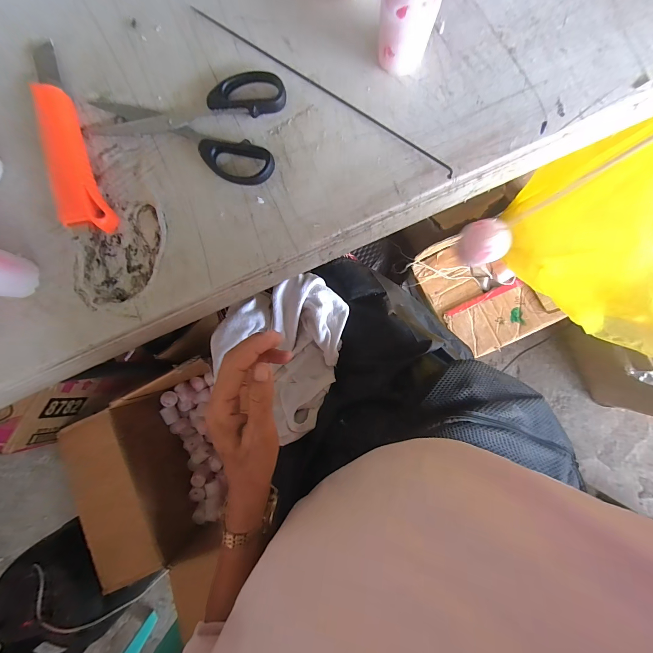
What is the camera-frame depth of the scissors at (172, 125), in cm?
23.8
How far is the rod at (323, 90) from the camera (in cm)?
23.5
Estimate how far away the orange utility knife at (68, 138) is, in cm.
24.5
